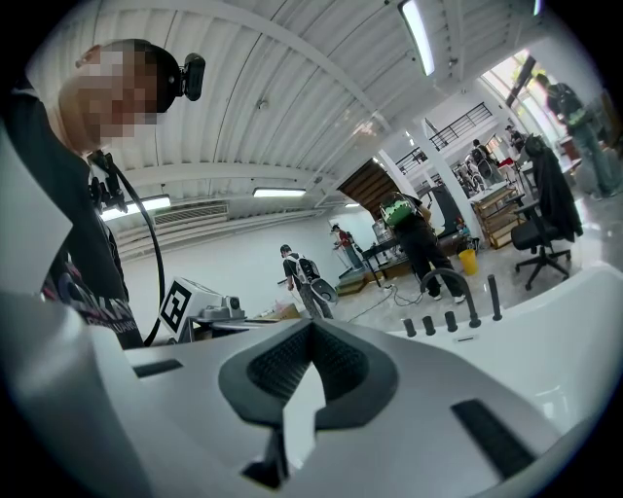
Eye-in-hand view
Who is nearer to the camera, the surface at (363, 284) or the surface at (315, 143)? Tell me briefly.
The nearer one is the surface at (315, 143).
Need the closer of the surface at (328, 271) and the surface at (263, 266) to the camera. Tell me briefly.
The surface at (263, 266) is nearer the lens.
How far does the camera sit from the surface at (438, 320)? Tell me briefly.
It's 1.03 m away.
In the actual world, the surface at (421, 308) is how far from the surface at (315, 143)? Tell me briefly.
Roughly 2.68 m.
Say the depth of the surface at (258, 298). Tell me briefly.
It's roughly 2.78 m from the lens.
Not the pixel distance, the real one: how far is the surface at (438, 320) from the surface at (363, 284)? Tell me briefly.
~2.16 m
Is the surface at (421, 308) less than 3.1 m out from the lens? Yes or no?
Yes.
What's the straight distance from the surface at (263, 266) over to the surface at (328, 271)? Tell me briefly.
That's roughly 1.72 m.
